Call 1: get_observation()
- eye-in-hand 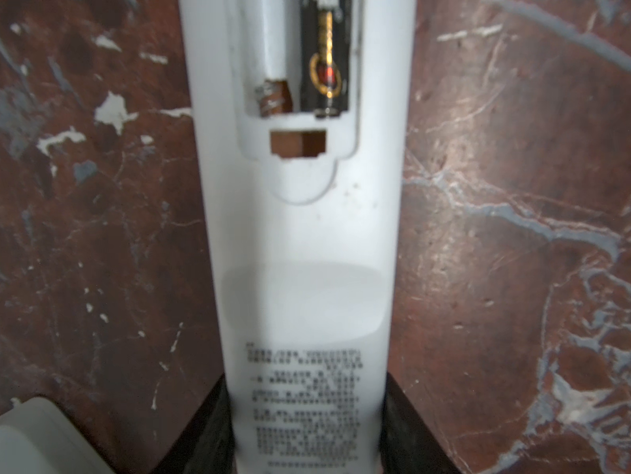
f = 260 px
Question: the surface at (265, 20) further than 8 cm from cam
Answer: No

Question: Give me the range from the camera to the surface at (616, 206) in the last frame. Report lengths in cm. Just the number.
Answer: 7.7

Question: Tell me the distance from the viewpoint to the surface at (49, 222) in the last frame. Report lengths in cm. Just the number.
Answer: 8.7

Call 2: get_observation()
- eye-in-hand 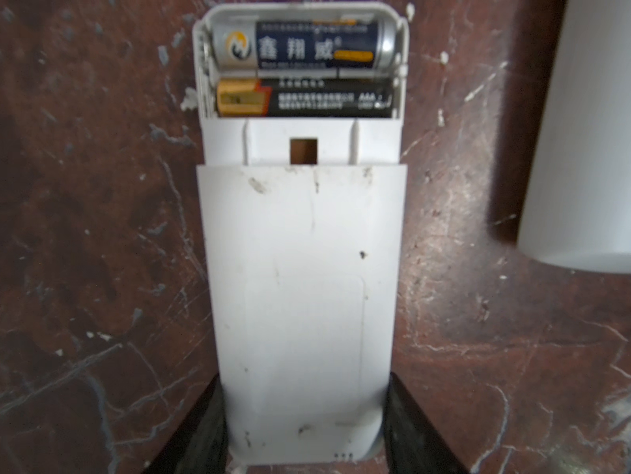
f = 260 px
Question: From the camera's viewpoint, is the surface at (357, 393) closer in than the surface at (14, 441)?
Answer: Yes

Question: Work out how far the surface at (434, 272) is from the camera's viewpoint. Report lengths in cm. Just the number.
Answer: 9.0

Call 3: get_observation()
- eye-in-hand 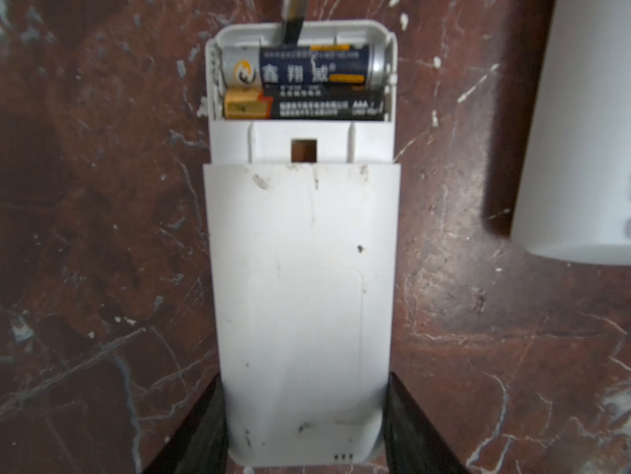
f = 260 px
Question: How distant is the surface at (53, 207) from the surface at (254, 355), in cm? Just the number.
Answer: 9.5

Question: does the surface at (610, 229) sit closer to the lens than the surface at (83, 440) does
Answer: Yes

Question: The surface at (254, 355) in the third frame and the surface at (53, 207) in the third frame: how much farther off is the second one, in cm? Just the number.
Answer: 2.2

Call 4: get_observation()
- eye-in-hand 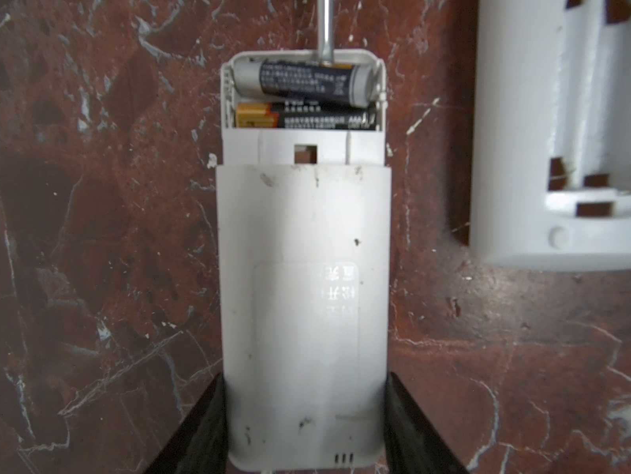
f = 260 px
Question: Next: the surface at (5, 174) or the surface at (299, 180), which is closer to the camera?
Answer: surface at (299, 180)

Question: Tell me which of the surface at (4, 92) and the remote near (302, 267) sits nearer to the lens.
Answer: remote near (302, 267)

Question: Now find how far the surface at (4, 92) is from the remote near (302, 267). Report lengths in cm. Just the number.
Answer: 18.6

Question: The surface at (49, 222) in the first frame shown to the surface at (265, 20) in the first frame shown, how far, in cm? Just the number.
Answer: 9.3

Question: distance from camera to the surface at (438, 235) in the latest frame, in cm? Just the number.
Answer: 9.9

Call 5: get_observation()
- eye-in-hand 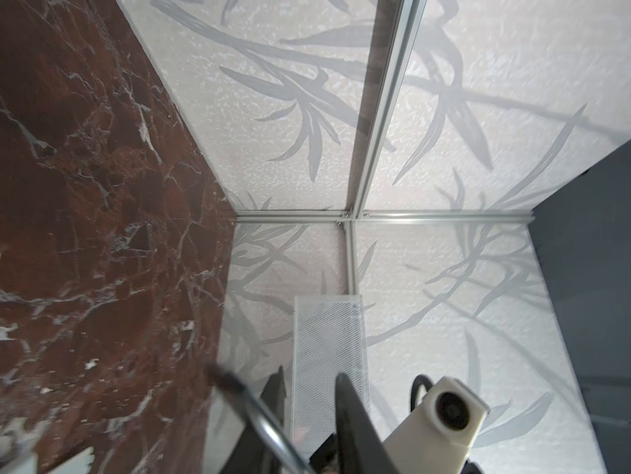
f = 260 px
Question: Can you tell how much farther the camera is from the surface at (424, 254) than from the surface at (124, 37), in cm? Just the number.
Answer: 51.0

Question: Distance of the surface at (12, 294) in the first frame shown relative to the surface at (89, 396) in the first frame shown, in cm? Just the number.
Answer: 4.8

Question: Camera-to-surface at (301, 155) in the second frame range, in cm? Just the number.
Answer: 6.7

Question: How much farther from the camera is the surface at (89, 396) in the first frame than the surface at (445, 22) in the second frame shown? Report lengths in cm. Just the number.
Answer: 3.5

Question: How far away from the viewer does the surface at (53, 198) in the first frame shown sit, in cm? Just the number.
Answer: 8.4

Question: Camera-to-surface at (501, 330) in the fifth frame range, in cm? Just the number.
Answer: 76.8

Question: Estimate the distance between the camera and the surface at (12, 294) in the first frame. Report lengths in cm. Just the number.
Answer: 9.6

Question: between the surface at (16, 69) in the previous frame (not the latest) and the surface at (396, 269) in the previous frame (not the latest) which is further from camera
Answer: surface at (16, 69) in the previous frame (not the latest)

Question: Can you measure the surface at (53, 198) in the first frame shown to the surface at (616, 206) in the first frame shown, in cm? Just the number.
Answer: 17.0

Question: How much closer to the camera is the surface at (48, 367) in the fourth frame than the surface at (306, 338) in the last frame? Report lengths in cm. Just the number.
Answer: 53.7

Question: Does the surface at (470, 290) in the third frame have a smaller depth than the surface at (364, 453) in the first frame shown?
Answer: No

